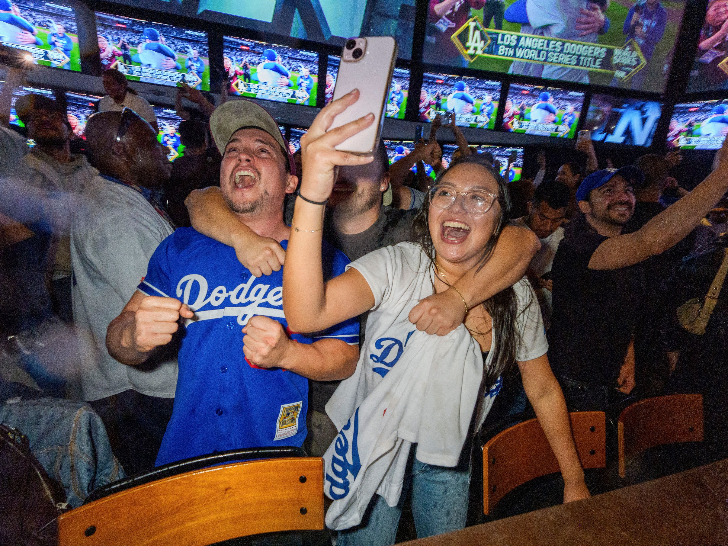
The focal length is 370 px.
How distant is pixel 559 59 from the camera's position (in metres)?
6.68

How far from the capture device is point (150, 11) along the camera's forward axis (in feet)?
16.1

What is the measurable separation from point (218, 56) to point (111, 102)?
149 centimetres

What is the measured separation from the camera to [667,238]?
1.78m

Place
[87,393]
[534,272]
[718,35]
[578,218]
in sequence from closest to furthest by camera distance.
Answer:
1. [87,393]
2. [578,218]
3. [534,272]
4. [718,35]

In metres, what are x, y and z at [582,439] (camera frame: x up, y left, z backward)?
(-0.65, -0.86, -1.43)

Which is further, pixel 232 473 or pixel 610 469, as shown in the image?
pixel 610 469

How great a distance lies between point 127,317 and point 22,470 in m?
0.62

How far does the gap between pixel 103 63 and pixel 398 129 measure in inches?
173

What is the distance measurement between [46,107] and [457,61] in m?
5.69

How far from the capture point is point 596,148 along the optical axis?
7.51 metres

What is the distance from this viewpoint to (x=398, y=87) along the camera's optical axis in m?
6.30

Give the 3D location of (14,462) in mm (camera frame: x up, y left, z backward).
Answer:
(-655, 1203, -1353)

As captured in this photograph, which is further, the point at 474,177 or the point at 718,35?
the point at 718,35

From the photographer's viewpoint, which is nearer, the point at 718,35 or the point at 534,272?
the point at 534,272

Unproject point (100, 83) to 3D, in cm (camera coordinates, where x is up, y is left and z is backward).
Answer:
(254, 352, -519)

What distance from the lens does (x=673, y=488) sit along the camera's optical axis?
951 millimetres

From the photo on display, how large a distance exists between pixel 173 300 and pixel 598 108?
8440mm

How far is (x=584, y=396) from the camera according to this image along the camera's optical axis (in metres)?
2.31

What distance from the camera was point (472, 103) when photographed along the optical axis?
6642mm

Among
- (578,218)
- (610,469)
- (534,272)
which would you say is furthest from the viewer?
(534,272)

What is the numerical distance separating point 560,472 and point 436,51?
21.6 ft

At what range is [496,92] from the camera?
6.65m
